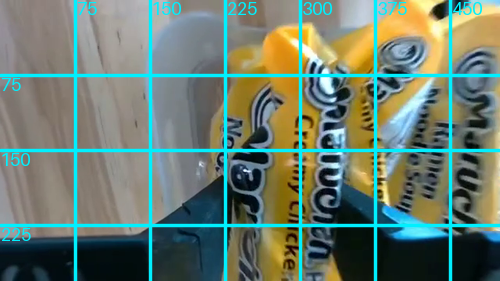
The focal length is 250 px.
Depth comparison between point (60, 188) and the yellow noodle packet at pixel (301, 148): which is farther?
point (60, 188)
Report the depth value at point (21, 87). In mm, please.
151 mm
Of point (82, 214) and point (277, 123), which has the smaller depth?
point (277, 123)
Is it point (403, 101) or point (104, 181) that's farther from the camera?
point (104, 181)
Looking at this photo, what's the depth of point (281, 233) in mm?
85 mm
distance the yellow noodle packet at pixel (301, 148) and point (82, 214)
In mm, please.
171 mm
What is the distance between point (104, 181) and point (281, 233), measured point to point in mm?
142 mm
